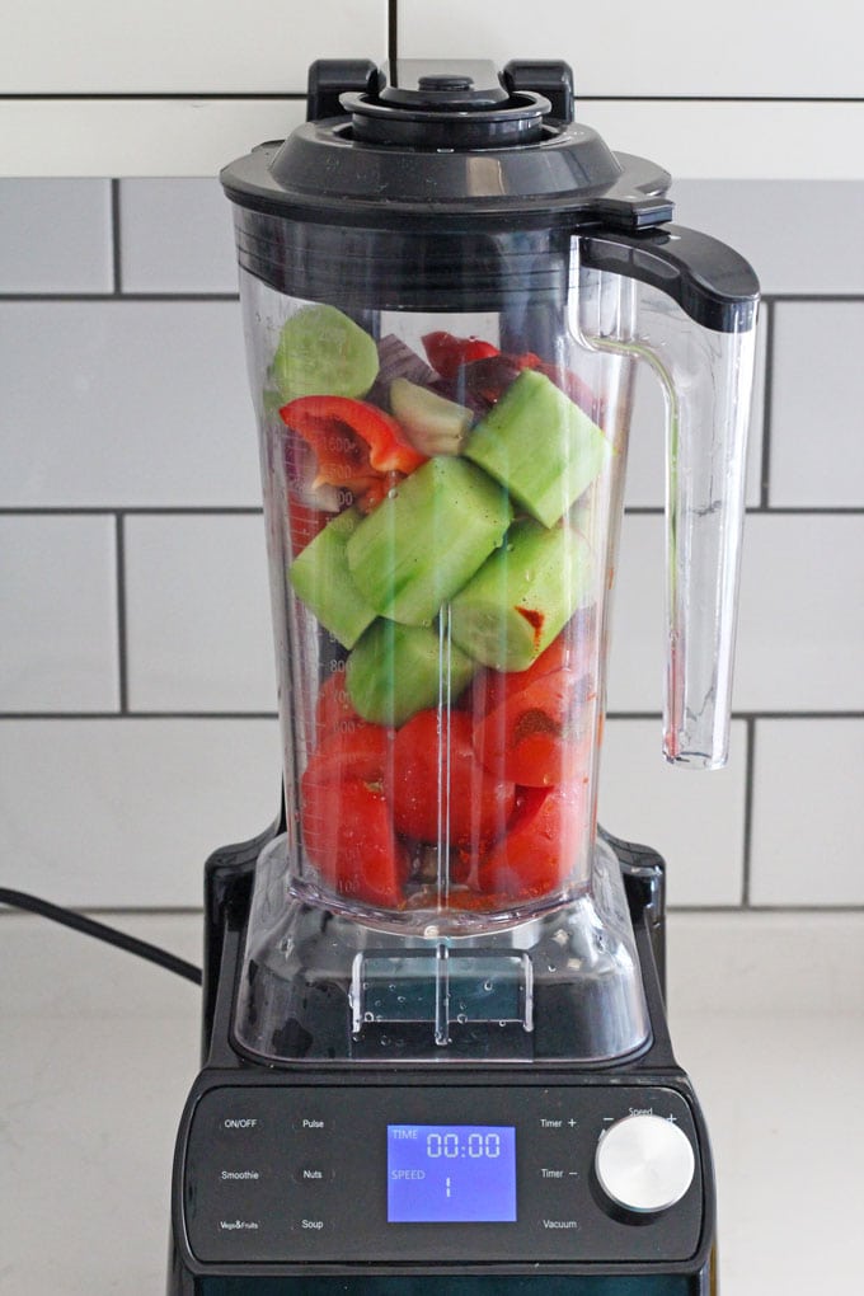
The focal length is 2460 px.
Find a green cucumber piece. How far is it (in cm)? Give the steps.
Pixel: (427, 539)
Endpoints: (371, 602), (484, 473)
Size in pixels = √((484 - 371)² + (602 - 473)²) = 171 px
Actual size ≈ 5.4 cm
Depth = focal length · actual size / size in pixels = 2460 · 5.4 / 171 = 77.7 cm
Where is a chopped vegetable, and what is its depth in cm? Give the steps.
Pixel: (539, 446)
Endpoints: (506, 391), (574, 502)
Size in pixels = √((574 - 506)² + (502 - 391)²) = 130 px
Actual size ≈ 4.0 cm
Depth = focal length · actual size / size in pixels = 2460 · 4.0 / 130 = 75.7 cm
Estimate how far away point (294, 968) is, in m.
0.82
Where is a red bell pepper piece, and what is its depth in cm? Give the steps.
Pixel: (350, 440)
Endpoints: (281, 407), (413, 469)
Size in pixels = √((413 - 281)² + (469 - 407)²) = 146 px
Actual size ≈ 4.6 cm
Depth = focal length · actual size / size in pixels = 2460 · 4.6 / 146 = 77.5 cm
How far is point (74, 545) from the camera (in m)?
1.04
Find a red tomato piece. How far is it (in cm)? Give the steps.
Pixel: (463, 789)
Endpoints: (407, 722), (482, 845)
Size in pixels = √((482 - 407)² + (845 - 722)²) = 144 px
Actual size ≈ 4.7 cm
Depth = focal length · actual size / size in pixels = 2460 · 4.7 / 144 = 80.3 cm
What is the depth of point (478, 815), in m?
0.81
